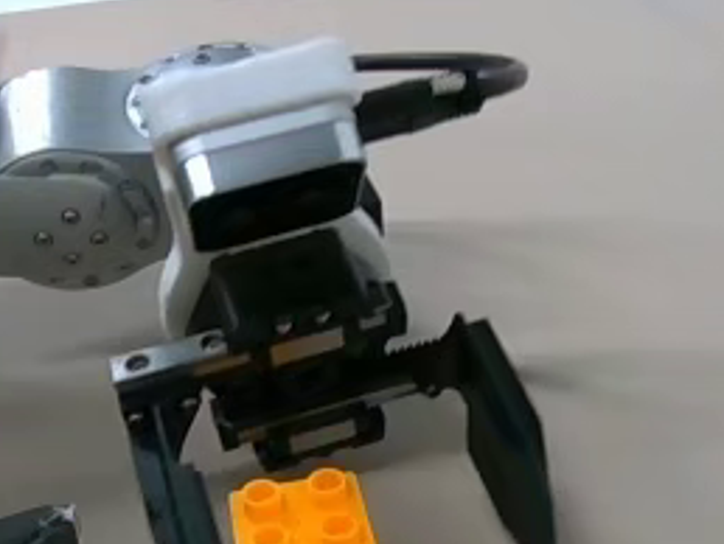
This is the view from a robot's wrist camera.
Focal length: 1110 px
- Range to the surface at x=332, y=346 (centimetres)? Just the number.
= 29.8
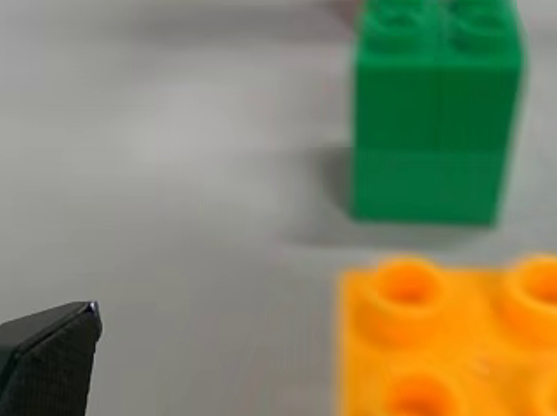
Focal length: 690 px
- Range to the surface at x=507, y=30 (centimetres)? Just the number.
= 13.1
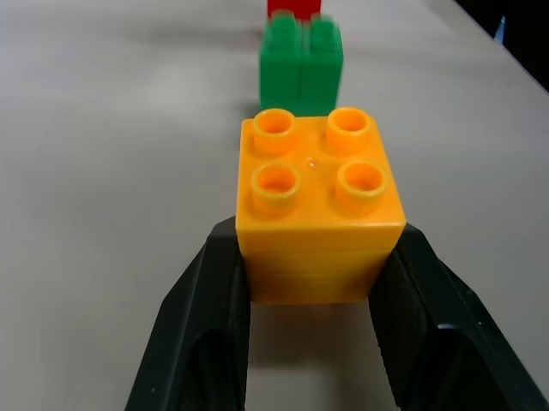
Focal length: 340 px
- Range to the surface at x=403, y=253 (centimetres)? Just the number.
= 7.0
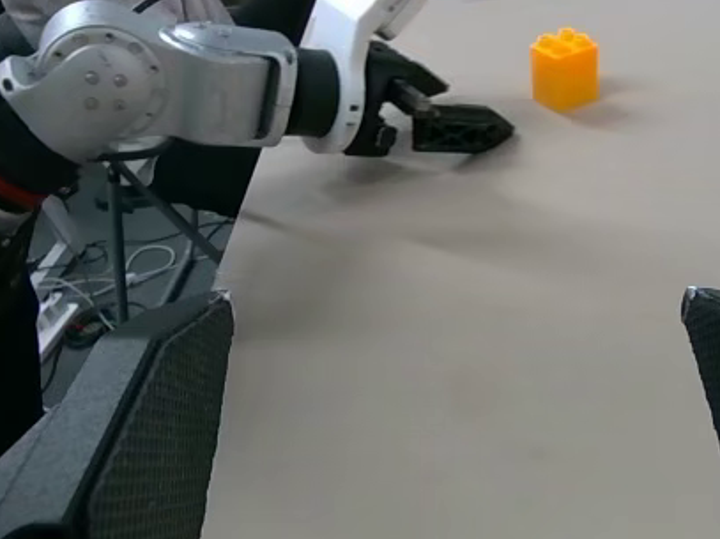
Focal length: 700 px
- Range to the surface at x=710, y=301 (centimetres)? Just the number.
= 9.2
